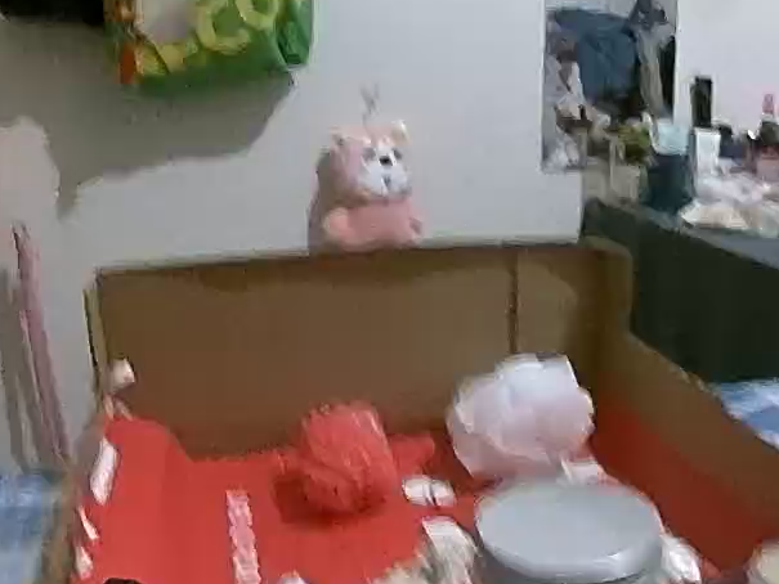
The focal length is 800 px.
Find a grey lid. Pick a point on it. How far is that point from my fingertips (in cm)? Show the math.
Where the fingertips would meet: pixel (465, 576), depth ≈ 13.1 cm
Grey lid: pixel (563, 549), depth ≈ 21.9 cm
Ahead = object depth - fingertip depth = 21.9 - 13.1 = 8.8 cm
Right of the fingertips ≈ 2.7 cm
Down from the fingertips ≈ 1.6 cm
Straight-line distance = sqrt(ahead^2 + right^2 + down^2) = sqrt(8.8^2 + 2.7^2 + 1.6^2) = 9.3 cm
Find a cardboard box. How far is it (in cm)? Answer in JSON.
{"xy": [233, 353], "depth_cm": 50.5}
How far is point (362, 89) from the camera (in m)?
1.331
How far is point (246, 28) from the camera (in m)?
1.104
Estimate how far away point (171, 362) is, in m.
0.494
